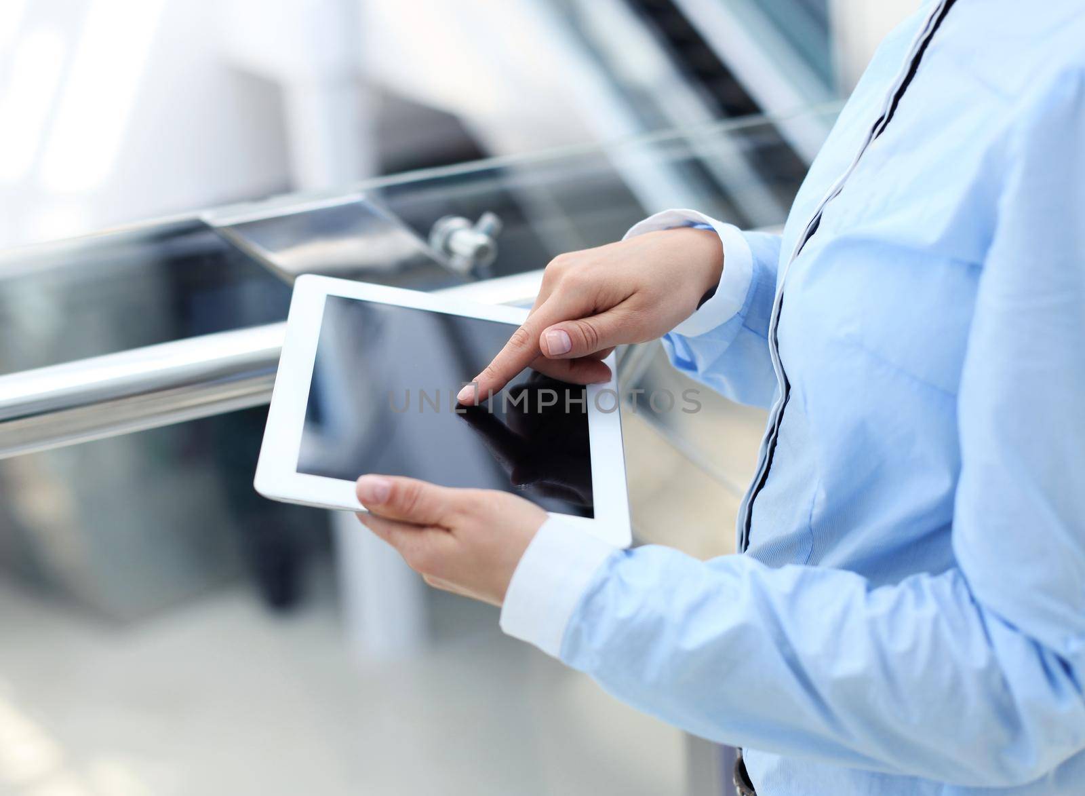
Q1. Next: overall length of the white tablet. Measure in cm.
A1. 20 cm.

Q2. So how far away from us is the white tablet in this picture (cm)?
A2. 79 cm.

